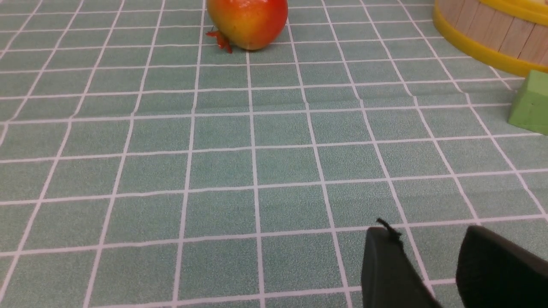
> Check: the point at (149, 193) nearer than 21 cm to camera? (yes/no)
no
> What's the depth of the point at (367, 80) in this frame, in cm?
roughly 37.9 cm
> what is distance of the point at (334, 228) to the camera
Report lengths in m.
roughly 0.258 m
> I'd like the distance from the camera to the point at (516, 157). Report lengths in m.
roughly 0.310 m
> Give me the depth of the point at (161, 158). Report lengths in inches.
roughly 11.7 in
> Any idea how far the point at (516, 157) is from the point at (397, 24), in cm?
roughly 22.4 cm
